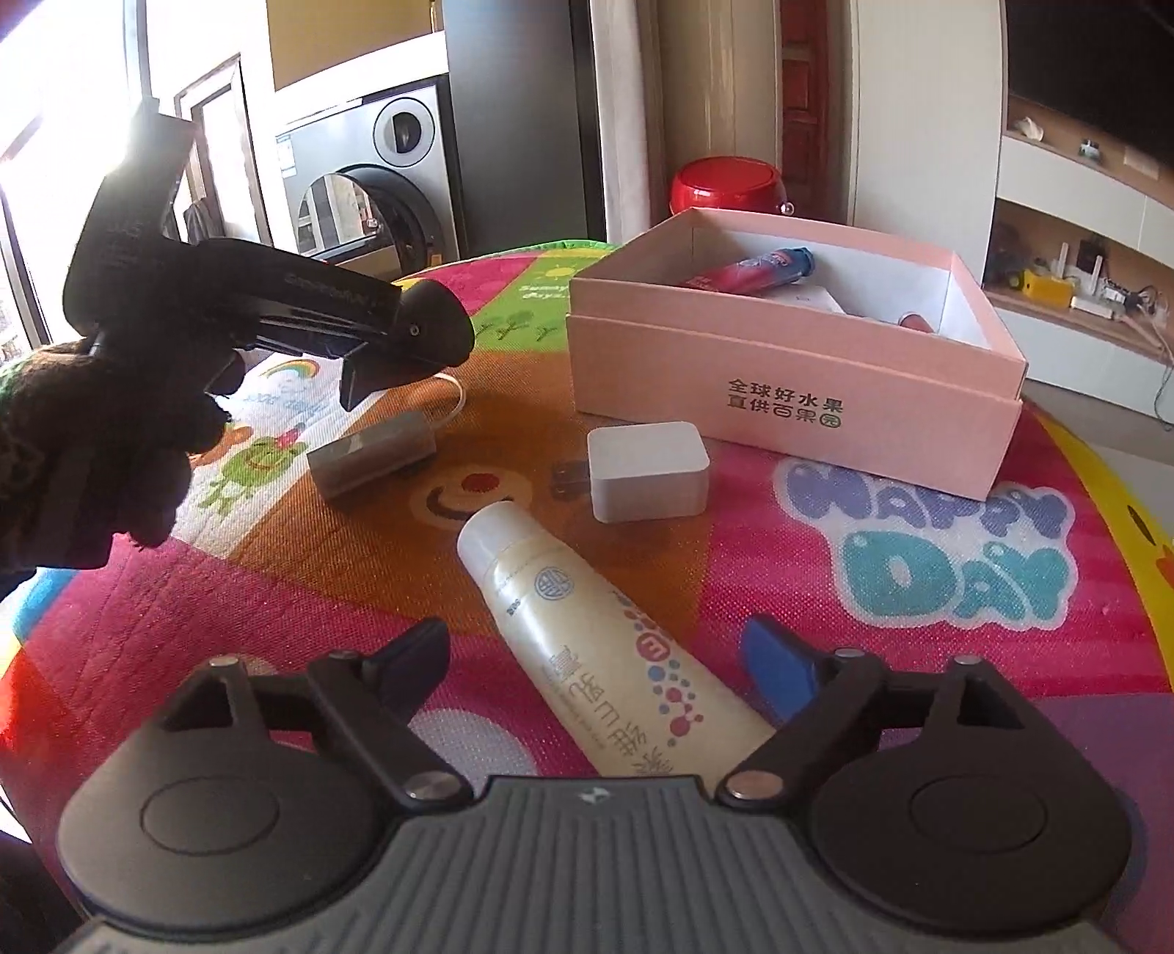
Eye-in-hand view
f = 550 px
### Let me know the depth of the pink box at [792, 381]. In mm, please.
The camera is separated from the pink box at [792, 381] by 205 mm.

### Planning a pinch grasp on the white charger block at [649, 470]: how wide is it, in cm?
For the white charger block at [649, 470], the width is 4.2 cm.

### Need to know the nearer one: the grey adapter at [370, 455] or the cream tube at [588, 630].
Comparing the grey adapter at [370, 455] with the cream tube at [588, 630], the nearer to the camera is the cream tube.

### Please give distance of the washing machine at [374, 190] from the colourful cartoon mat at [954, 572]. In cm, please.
The direct distance between the washing machine at [374, 190] and the colourful cartoon mat at [954, 572] works out to 135.1 cm.

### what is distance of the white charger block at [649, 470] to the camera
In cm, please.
In camera coordinates, the white charger block at [649, 470] has a depth of 19.2 cm.

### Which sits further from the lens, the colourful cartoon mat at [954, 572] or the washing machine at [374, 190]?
From the camera's viewpoint, the farther of the washing machine at [374, 190] and the colourful cartoon mat at [954, 572] is the washing machine.

